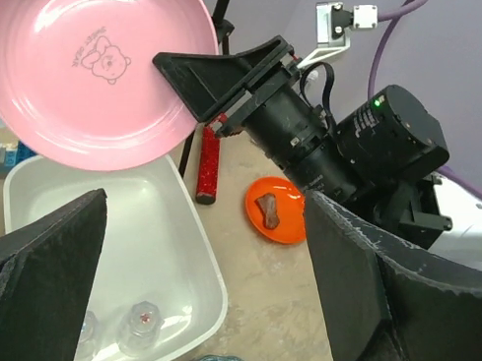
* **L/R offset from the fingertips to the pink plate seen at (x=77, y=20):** left by 12.3 centimeters
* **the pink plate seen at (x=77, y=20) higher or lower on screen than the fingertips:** higher
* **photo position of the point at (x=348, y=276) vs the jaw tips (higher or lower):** lower
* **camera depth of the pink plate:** 34.3 centimeters
